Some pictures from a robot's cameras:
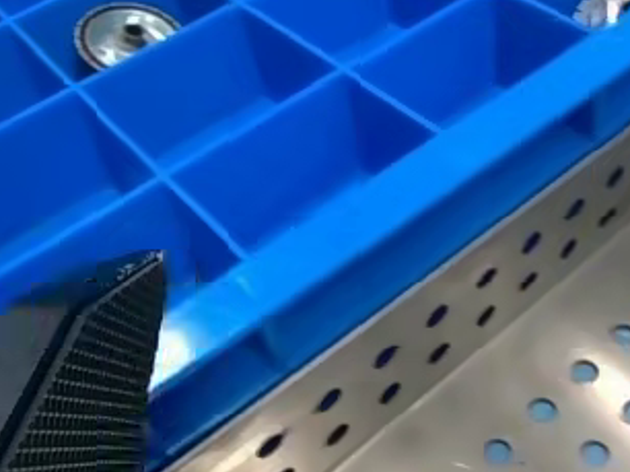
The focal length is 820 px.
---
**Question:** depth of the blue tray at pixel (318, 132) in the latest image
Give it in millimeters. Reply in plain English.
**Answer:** The image puts the blue tray at pixel (318, 132) in the latest image at a depth of 231mm.

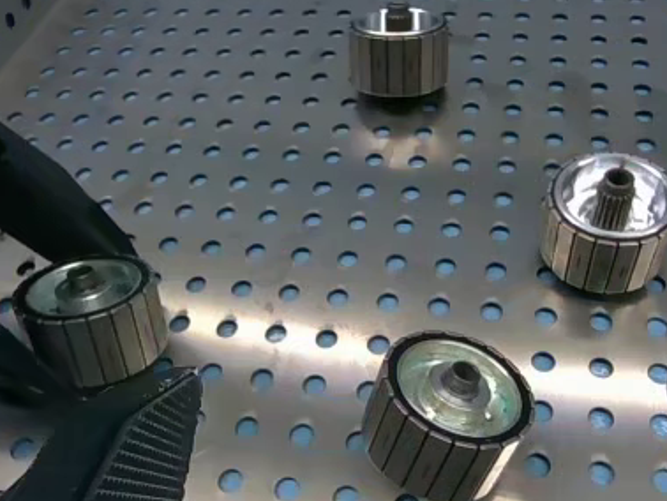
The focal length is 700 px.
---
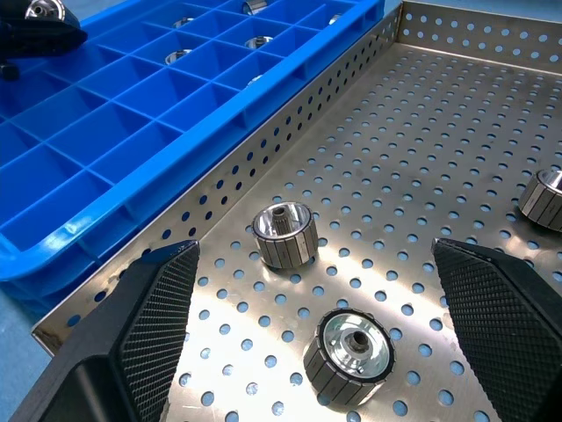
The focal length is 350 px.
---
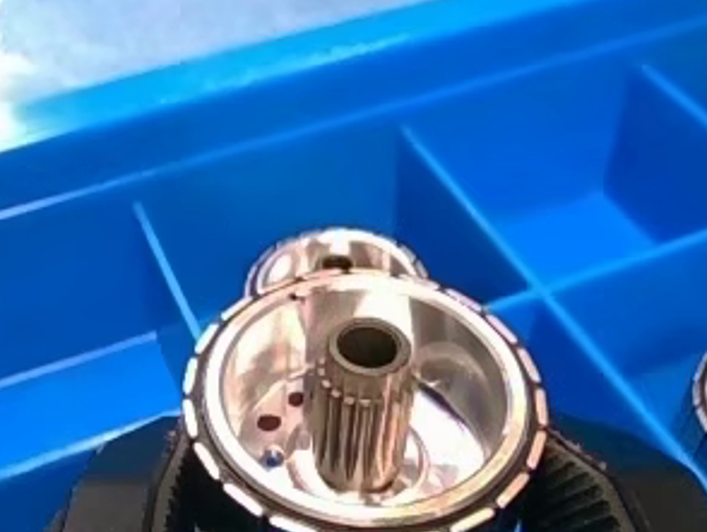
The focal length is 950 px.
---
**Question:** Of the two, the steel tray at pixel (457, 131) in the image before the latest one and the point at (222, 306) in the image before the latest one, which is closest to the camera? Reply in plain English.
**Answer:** Measured from the camera, the closer of the steel tray at pixel (457, 131) in the image before the latest one and the point at (222, 306) in the image before the latest one is the point at (222, 306) in the image before the latest one.

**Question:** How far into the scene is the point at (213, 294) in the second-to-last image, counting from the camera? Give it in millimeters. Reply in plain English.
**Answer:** The estimated depth of the point at (213, 294) in the second-to-last image from the camera is 209mm.

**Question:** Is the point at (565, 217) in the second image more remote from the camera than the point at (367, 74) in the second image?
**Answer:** no

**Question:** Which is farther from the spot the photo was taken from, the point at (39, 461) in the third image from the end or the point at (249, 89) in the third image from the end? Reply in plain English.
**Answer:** For the point at (39, 461) in the third image from the end versus the point at (249, 89) in the third image from the end, the deeper object is the point at (249, 89) in the third image from the end.

